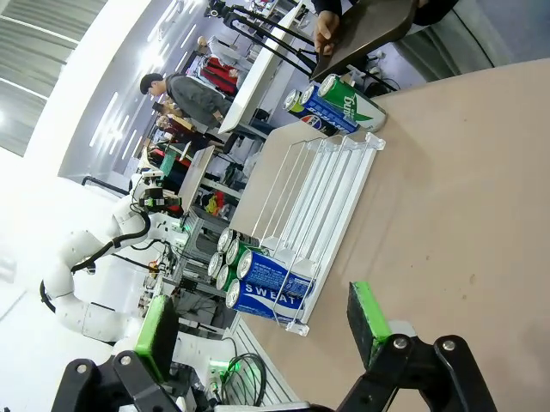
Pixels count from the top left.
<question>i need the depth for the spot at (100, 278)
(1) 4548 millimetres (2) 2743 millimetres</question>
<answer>2</answer>
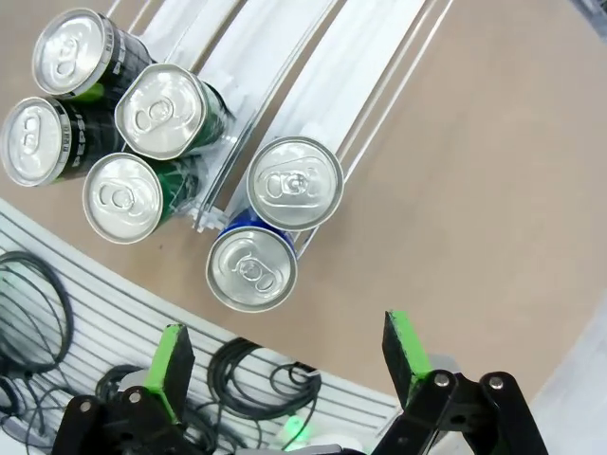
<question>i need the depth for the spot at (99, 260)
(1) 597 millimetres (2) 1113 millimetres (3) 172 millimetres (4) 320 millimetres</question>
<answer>4</answer>
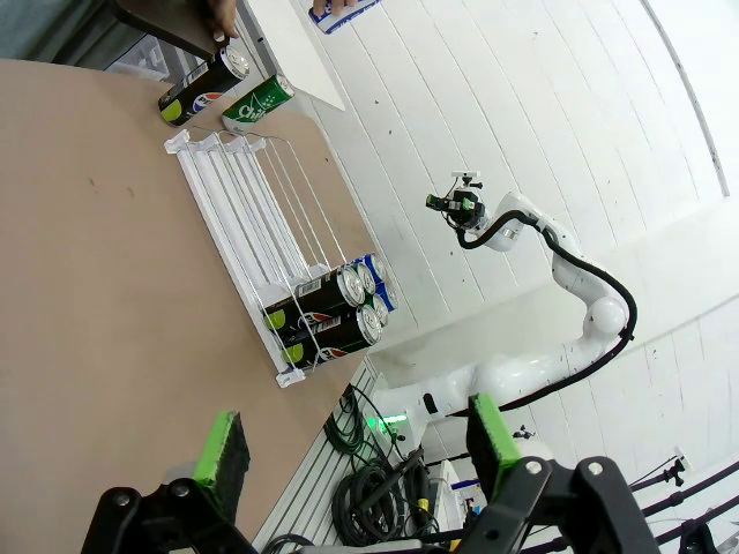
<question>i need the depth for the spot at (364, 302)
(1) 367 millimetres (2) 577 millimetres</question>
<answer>2</answer>
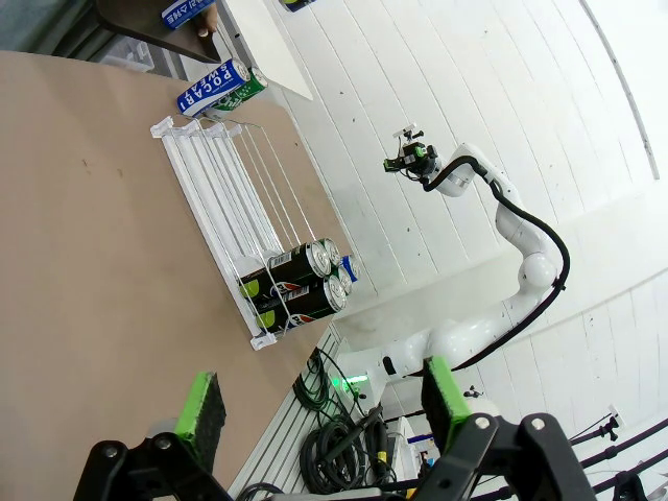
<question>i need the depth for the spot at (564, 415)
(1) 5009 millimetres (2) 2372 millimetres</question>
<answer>2</answer>
